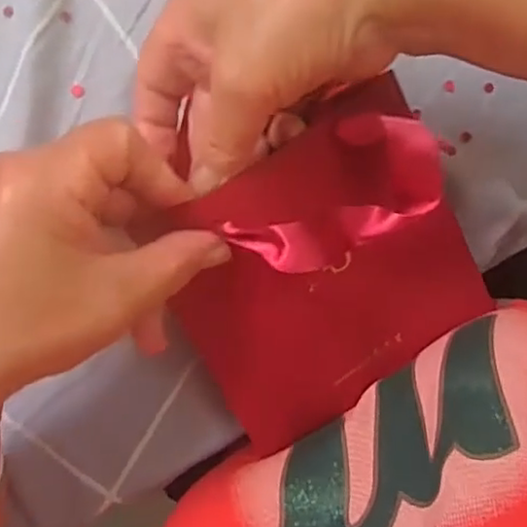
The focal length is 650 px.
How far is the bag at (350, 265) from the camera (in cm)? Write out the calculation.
Edge pixels: (179, 319), (439, 151)
Physical size ≈ 13.6 cm
Size in pixels = √((439 - 179)² + (319 - 151)²) = 310 px
Depth = focal length × physical size / size in pixels = 650 × 13.6 / 310 = 28.5 cm
